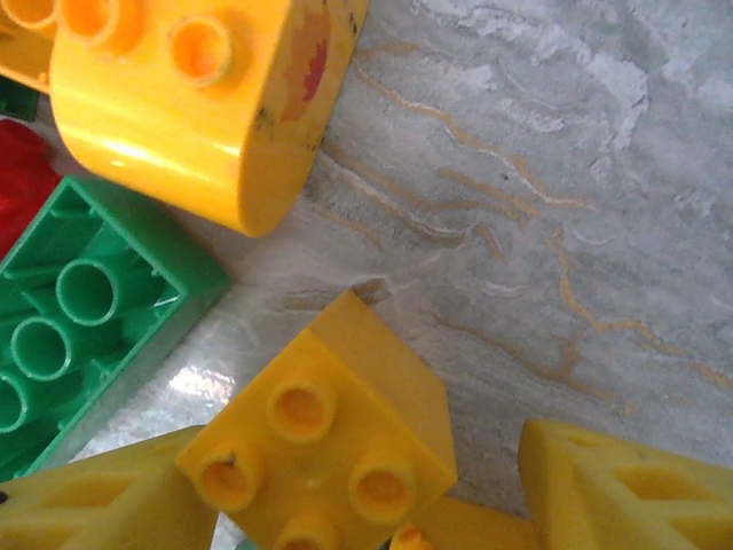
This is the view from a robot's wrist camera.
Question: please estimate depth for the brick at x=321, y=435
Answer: Its depth is about 61 millimetres.

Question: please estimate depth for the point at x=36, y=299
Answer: Its depth is about 89 millimetres.

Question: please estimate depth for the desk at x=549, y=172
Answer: Its depth is about 93 millimetres.

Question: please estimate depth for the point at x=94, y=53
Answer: Its depth is about 62 millimetres.

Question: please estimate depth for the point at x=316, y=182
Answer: Its depth is about 100 millimetres.

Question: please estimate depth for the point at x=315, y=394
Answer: Its depth is about 61 millimetres.

